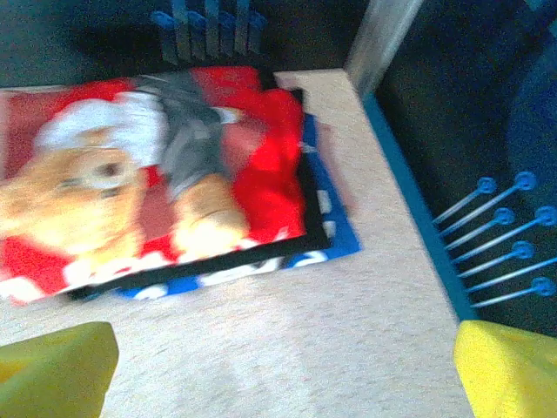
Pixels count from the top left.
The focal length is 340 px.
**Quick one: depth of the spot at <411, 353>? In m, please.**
0.352 meters

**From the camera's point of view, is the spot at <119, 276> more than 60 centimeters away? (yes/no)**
no

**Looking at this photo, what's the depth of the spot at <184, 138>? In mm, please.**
289 millimeters

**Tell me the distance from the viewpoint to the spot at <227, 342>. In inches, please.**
13.0 inches

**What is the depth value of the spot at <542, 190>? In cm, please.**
29.3 centimeters

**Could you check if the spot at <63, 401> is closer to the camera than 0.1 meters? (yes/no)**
yes

